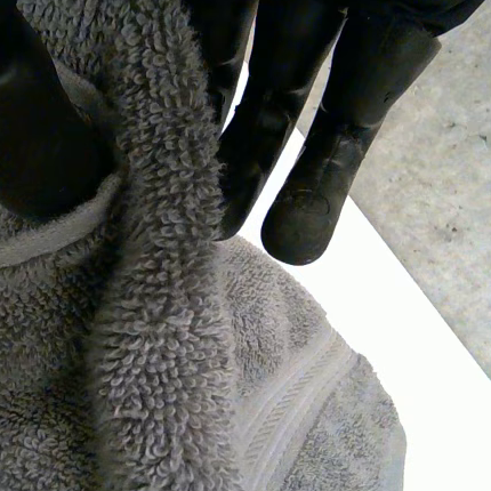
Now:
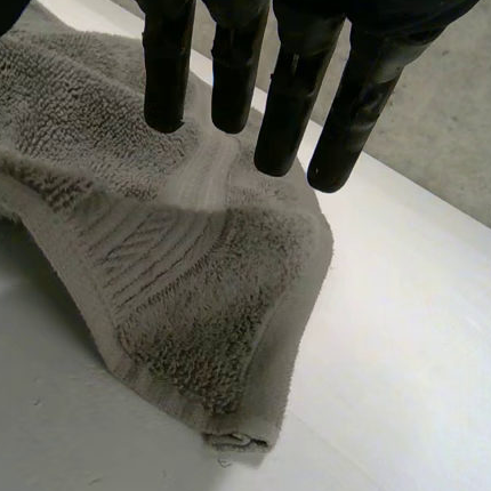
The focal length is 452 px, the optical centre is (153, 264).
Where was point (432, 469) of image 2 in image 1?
out of view
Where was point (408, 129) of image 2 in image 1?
[456, 269]
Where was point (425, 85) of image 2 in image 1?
[488, 236]
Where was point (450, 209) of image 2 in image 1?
[467, 358]
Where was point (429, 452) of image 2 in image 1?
out of view
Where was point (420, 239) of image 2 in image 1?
[434, 392]
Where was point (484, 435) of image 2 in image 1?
out of view
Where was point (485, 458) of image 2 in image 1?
out of view
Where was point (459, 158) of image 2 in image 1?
out of view
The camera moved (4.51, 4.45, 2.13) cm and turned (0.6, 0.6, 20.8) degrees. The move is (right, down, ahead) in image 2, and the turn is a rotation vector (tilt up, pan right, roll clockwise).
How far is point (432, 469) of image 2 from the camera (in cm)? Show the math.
In image 1: out of view, so can't triangulate
Estimated depth ~ 16.4 cm
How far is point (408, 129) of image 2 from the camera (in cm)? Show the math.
In image 1: (456, 269)
Lens distortion: small
With the camera's turn undone = (456, 269) rotated by (-0.6, -0.6, -20.8) degrees = (432, 167)
Disparity in y = 167 - 129 = 38 px
Pixels from centre = 167 - 264 = -97 px
Depth = (focal length * move down - pixels from centre * move ahead) / disparity = (452 * 4.45 - (-97) * 2.13) / 38 = (2011.4 - (-206.61)) / 38 = 2218.01 / 38 = 58.4 cm
